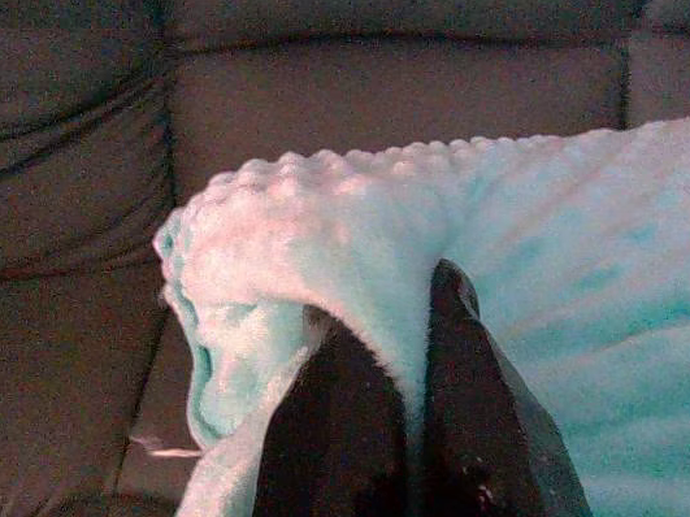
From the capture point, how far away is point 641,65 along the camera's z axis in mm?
612

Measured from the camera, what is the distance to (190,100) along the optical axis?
1.945 ft

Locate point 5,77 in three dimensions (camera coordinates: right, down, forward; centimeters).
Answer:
(-33.3, -17.8, 52.0)

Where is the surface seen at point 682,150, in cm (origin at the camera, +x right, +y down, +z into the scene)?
(10.7, -3.4, 16.4)

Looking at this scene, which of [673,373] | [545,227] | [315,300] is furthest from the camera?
[545,227]

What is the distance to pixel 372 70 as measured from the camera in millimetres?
587

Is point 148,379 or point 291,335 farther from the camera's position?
point 148,379

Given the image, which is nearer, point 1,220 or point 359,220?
point 359,220

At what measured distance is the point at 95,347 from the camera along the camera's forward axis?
1.727 ft

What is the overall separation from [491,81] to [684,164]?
1.569ft

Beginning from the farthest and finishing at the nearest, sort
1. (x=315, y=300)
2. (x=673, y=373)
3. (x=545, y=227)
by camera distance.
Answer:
(x=545, y=227)
(x=673, y=373)
(x=315, y=300)

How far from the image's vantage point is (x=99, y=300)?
573 millimetres

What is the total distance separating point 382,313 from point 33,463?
0.481 meters

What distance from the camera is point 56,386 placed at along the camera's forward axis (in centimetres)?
49.0

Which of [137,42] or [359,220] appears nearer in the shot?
[359,220]

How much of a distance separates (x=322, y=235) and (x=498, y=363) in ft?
0.103

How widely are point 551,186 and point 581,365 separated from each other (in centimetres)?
5.8

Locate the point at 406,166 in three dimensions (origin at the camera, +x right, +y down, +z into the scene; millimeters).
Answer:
(15, -22, 126)

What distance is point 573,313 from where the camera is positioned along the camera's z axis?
0.113 meters

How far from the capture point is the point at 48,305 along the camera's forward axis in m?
0.560

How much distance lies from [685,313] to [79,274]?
61.2 centimetres

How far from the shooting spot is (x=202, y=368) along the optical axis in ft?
0.400
